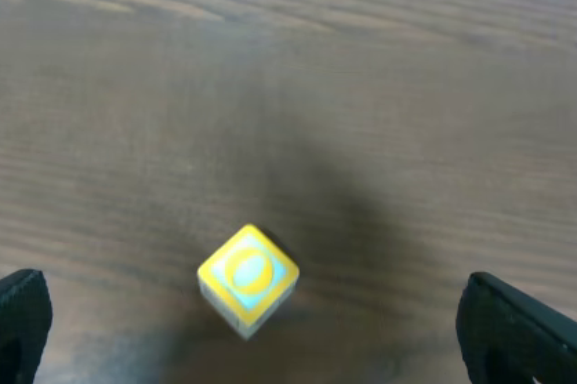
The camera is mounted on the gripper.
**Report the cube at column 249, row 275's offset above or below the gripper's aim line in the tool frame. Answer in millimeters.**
down: 52 millimeters

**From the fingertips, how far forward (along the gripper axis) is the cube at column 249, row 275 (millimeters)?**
about 62 millimeters

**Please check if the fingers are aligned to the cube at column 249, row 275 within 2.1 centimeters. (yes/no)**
no

